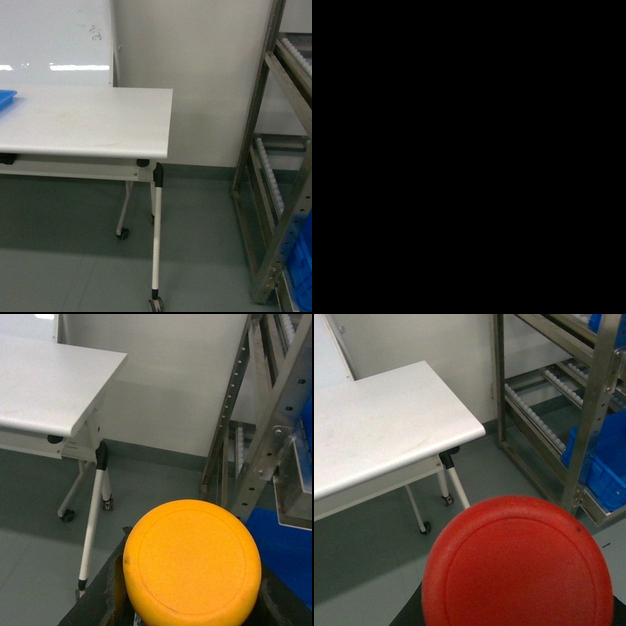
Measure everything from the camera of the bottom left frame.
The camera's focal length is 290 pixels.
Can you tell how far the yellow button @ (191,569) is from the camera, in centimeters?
The depth is 6.9 cm.
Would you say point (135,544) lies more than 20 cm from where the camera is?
No.
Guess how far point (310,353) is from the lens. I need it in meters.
That's 0.437 m.
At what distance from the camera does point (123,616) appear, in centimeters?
Around 7.1 cm.
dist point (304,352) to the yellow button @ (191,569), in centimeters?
Roughly 47.2 cm.
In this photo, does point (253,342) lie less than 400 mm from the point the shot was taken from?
No.
